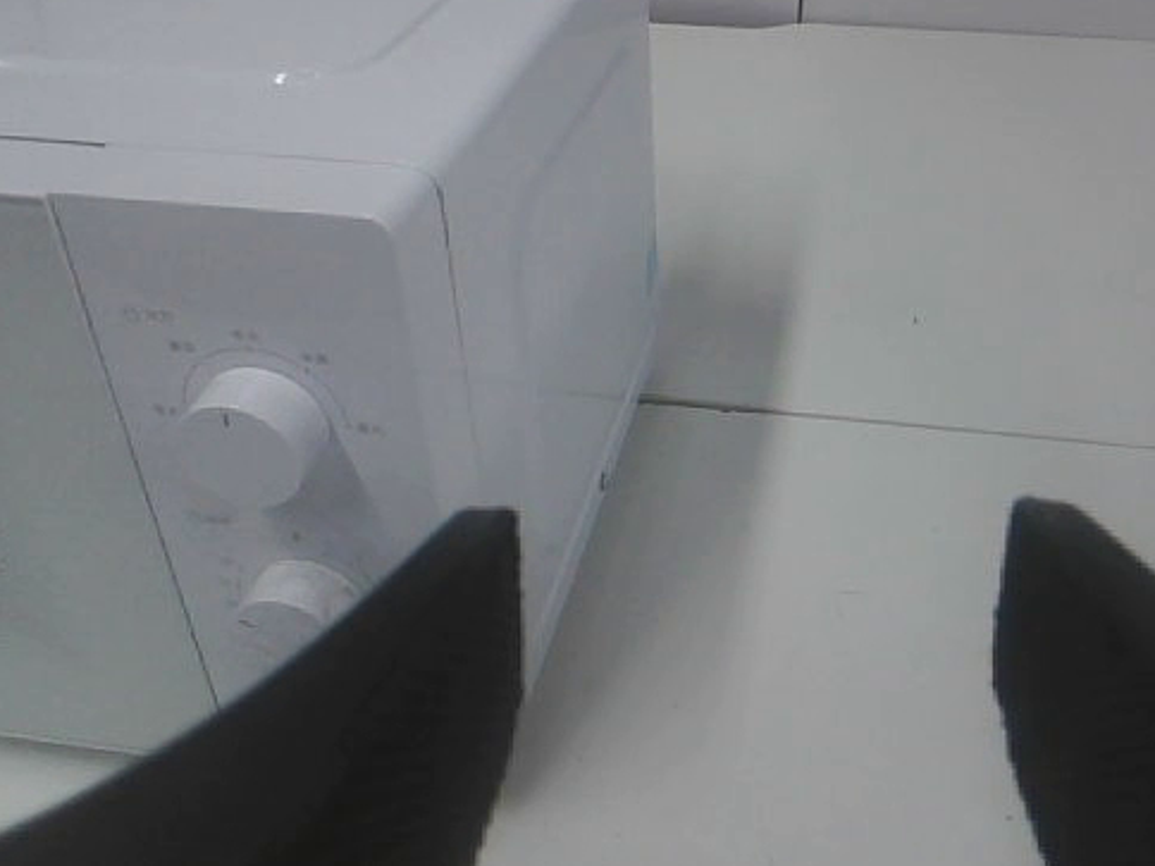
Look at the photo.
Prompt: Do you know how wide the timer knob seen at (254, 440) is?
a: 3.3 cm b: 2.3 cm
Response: a

